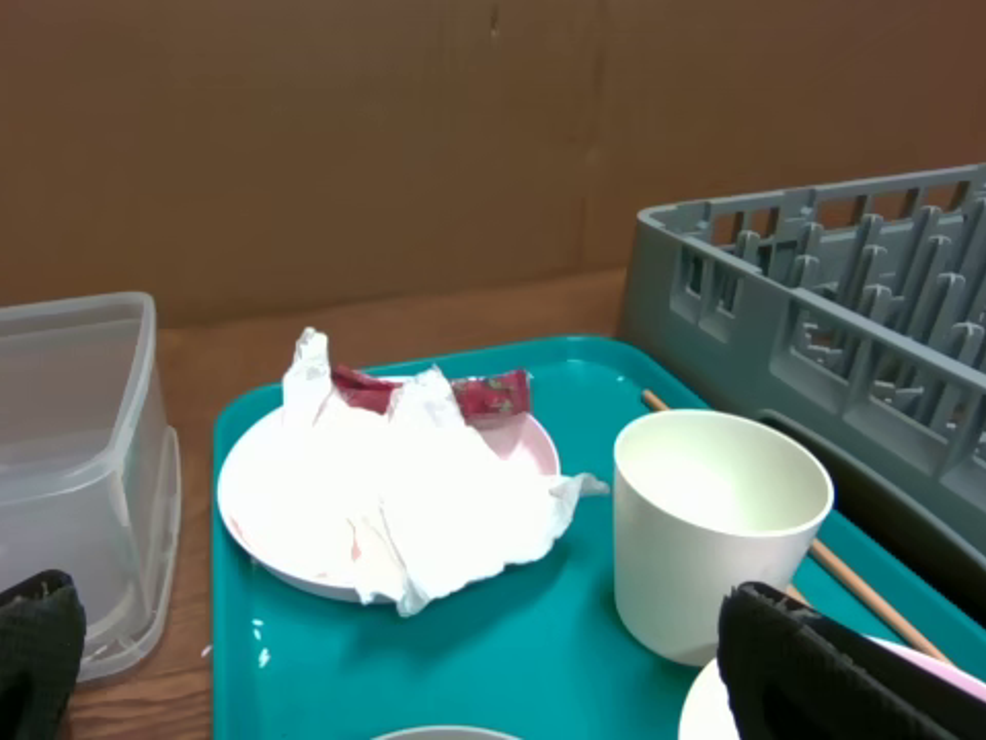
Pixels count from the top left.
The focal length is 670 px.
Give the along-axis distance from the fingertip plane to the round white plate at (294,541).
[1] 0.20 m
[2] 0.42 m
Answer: 1
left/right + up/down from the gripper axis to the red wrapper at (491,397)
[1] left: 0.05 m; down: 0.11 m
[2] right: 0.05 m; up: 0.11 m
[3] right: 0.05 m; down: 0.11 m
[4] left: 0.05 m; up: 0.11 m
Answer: 3
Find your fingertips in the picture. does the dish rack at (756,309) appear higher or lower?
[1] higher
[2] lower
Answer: 1
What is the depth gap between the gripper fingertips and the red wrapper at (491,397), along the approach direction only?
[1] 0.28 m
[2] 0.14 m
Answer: 1
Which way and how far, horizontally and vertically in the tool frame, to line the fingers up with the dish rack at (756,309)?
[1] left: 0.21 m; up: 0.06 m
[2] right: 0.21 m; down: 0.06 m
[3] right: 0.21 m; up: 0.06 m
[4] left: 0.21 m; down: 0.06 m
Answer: 2
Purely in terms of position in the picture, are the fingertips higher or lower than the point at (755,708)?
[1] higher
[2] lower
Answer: 1
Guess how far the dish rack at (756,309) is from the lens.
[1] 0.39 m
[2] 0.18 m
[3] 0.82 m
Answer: 1
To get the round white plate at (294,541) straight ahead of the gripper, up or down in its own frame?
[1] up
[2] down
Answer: 2
